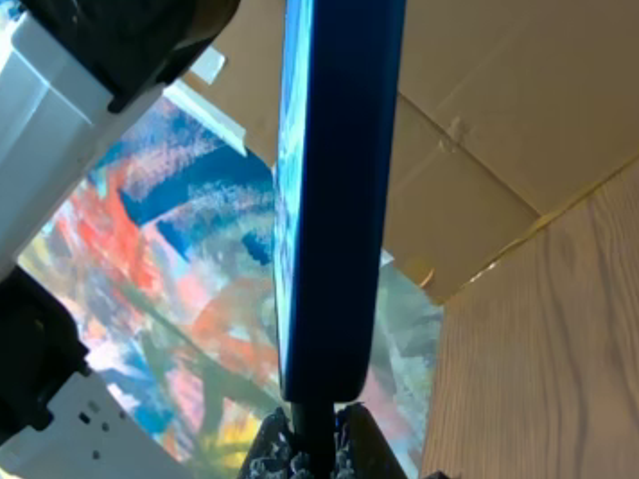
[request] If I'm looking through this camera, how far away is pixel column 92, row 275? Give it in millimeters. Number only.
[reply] 1131
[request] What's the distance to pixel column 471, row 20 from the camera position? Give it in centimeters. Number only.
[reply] 69.9
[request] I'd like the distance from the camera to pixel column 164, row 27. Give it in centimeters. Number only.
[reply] 21.9
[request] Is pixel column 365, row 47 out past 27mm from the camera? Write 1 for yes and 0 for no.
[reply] 1
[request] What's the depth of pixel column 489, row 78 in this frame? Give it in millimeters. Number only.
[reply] 726
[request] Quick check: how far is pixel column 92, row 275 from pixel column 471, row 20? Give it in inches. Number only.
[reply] 32.7
